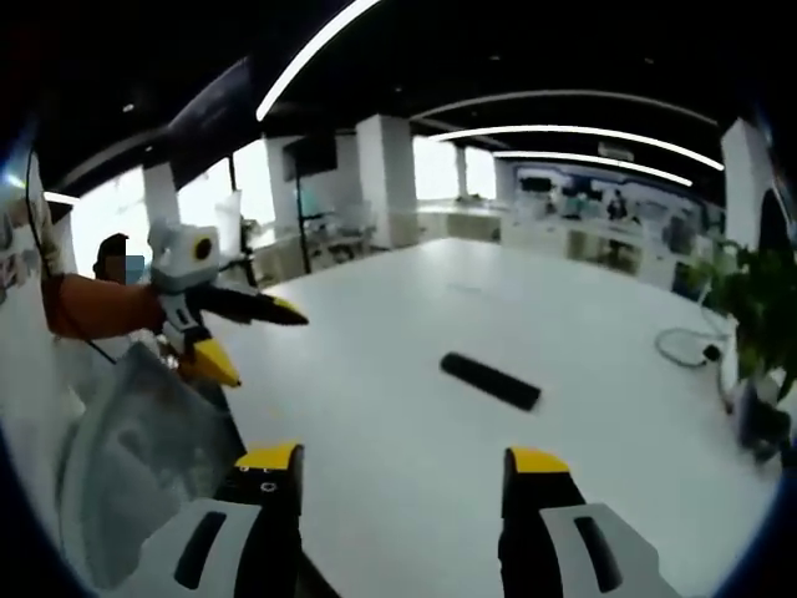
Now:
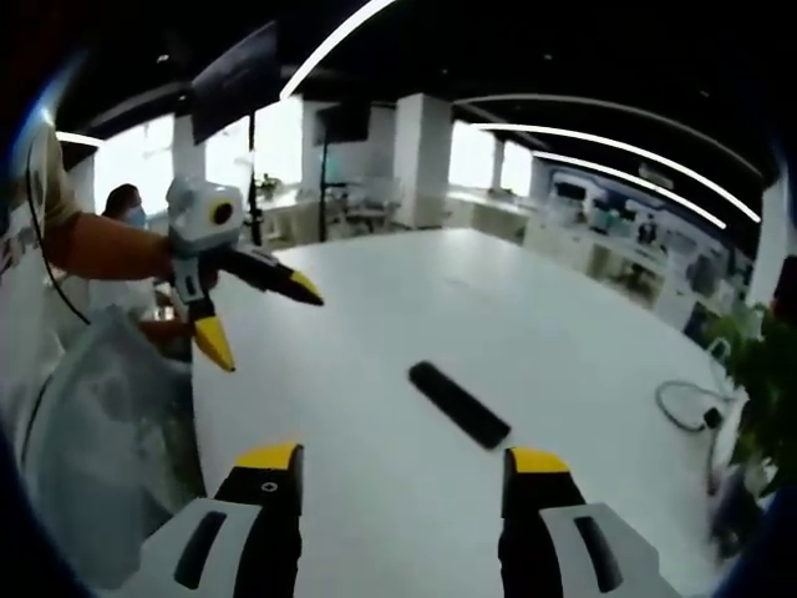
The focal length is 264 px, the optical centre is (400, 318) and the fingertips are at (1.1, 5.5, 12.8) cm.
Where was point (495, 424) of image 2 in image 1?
[526, 390]
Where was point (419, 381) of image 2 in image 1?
[450, 369]
